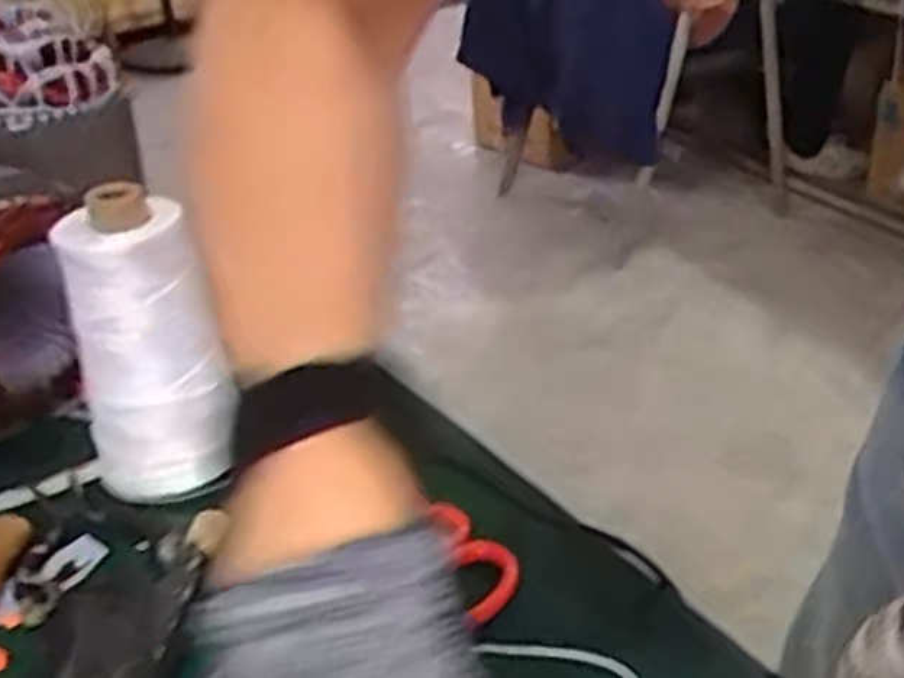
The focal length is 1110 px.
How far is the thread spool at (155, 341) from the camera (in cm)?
60.1
